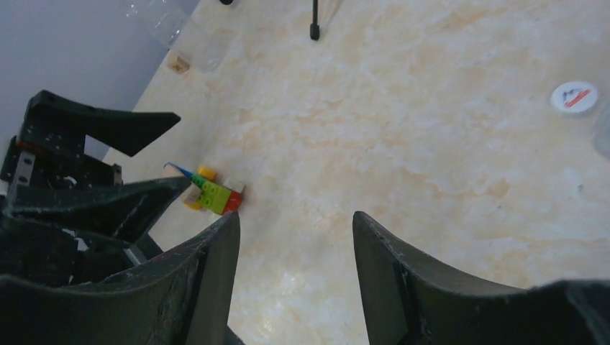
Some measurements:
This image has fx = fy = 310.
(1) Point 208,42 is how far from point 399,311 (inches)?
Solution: Roughly 22.6 in
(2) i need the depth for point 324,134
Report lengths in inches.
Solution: Roughly 15.6 in
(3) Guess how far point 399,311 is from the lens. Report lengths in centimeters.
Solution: Roughly 7.9 cm
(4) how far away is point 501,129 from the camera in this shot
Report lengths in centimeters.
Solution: Roughly 29.7 cm
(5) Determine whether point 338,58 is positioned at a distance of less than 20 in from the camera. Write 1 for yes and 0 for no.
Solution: 1
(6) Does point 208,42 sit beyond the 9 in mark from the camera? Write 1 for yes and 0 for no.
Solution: 1
